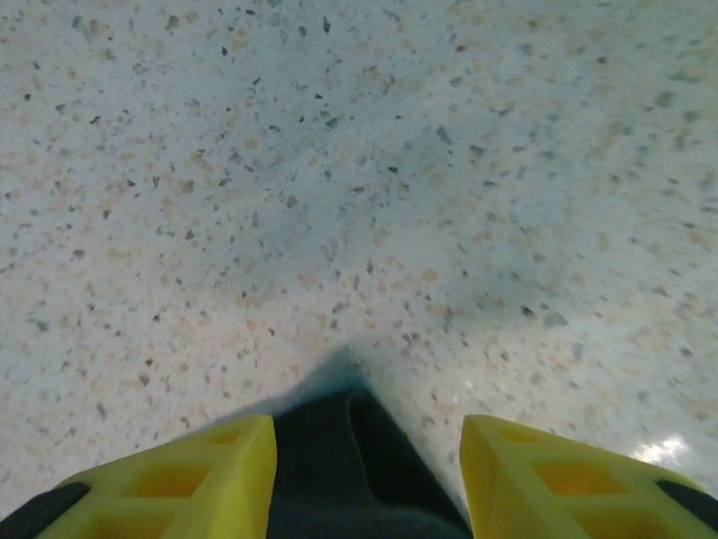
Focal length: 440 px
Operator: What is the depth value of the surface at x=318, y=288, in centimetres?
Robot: Maybe 11.7 centimetres.
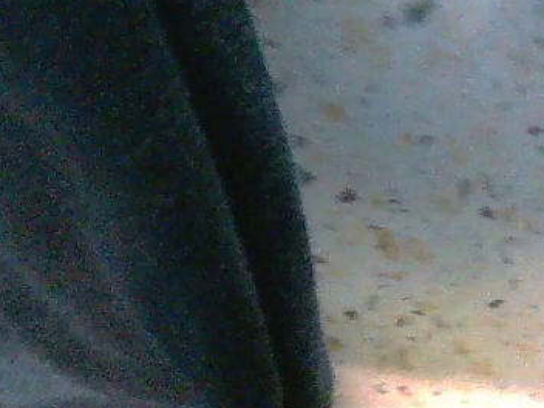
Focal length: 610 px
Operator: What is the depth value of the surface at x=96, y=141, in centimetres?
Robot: Maybe 8.5 centimetres.
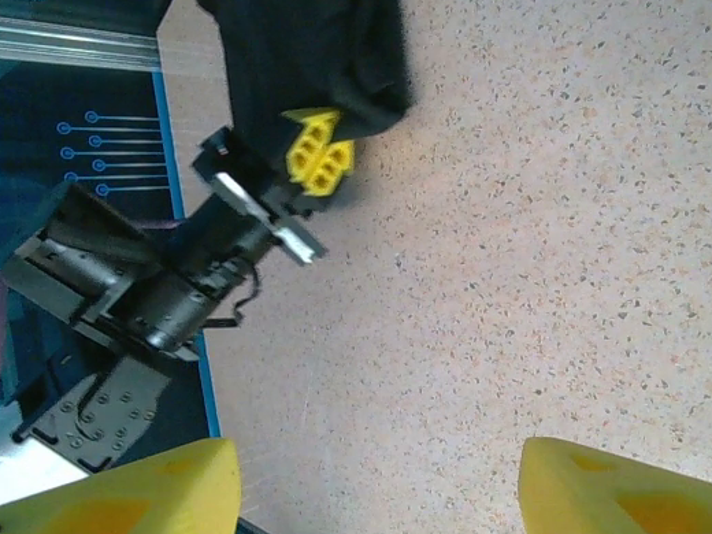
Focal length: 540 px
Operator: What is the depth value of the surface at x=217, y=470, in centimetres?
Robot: Maybe 8.2 centimetres.
